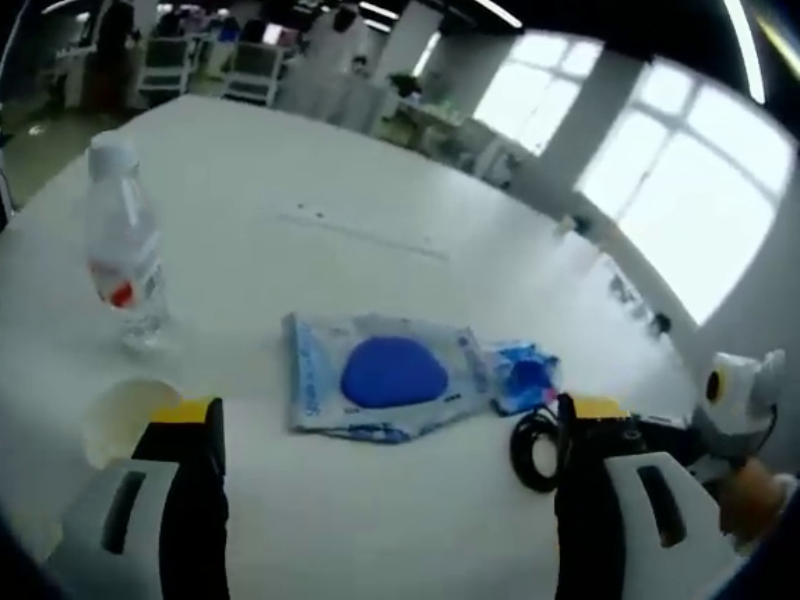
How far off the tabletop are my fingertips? The tips are 0.131 meters up.
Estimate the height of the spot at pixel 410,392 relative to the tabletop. It's 0.015 meters up.
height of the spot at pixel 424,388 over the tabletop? Its height is 0.017 meters.
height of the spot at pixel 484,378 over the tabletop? It's 0.028 meters up.
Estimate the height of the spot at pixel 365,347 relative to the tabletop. Its height is 0.016 meters.
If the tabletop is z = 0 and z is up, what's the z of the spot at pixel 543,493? Its height is 0.000 meters.
